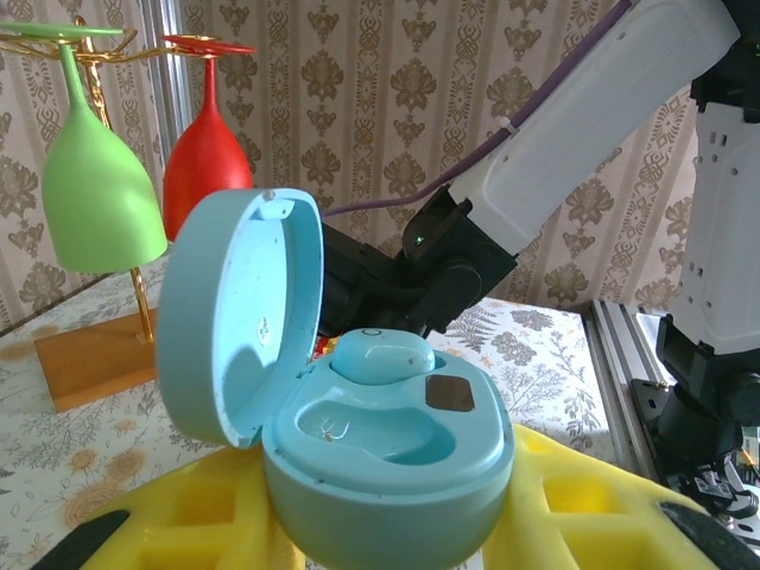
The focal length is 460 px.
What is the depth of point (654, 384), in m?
0.549
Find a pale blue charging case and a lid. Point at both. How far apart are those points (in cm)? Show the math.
Pale blue charging case: pixel (386, 438), depth ~ 7.2 cm
Lid: pixel (241, 291), depth ~ 7.8 cm
Gap in the image plane ~ 3.4 cm
Depth gap = 7.8 - 7.2 = 0.6 cm
Straight-line distance = sqrt(gap in the image plane**2 + depth gap**2) = sqrt(3.4**2 + 0.6**2) = 3.5 cm
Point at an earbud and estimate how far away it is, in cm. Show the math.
Pixel: (371, 356)
Opposite edges: (333, 357), (434, 357)
Apparent size = 434 - 333 = 101 px
Physical size ~ 2.0 cm
Distance = focal length * physical size / apparent size = 460 * 2.0 / 101 = 9.1 cm
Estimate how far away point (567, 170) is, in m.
0.298
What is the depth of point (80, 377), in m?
0.473
